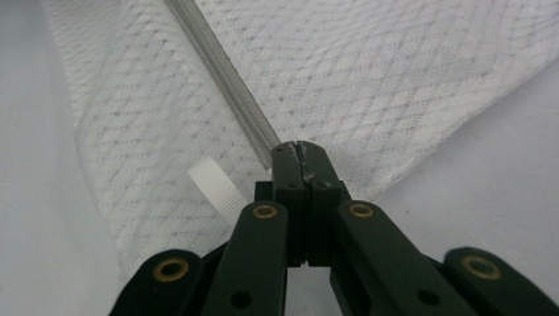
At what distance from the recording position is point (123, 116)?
0.129 metres

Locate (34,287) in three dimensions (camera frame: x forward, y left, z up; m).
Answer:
(0.120, 0.103, -0.055)

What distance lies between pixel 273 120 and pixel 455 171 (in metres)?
0.069

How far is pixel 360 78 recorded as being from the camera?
107mm

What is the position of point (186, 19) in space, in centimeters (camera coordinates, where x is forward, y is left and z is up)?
(15.5, 5.0, 7.6)

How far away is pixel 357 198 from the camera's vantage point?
92 millimetres

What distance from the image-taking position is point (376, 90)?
103 mm

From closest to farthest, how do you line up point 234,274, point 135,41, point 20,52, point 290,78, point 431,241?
point 234,274 → point 431,241 → point 290,78 → point 135,41 → point 20,52

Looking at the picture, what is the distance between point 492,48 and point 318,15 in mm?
79

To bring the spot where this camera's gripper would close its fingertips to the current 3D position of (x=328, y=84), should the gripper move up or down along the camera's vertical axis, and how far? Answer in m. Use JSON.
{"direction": "up", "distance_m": 0.035}

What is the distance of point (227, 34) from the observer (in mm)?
144

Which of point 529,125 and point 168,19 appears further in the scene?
point 168,19

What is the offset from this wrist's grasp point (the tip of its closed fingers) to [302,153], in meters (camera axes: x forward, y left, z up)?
(-0.021, 0.001, 0.008)

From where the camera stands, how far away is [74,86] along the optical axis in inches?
5.93

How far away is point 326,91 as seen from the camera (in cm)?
11.1

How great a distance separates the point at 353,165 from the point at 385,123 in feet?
0.061

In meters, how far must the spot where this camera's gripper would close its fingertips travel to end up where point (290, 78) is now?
0.041

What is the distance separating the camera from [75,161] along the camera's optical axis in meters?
0.143

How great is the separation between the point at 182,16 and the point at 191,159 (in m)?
0.094

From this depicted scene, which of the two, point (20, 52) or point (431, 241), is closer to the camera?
point (431, 241)

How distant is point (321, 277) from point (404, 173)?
44 mm

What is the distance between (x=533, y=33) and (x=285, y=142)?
0.374 ft

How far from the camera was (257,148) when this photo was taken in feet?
0.350

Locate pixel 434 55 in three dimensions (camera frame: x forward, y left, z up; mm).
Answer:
(119, -65, 43)

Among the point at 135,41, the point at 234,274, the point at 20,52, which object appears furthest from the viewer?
the point at 20,52

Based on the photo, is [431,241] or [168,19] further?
[168,19]

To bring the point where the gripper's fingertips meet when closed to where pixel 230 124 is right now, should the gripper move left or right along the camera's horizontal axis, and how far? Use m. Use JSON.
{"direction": "left", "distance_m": 0.028}
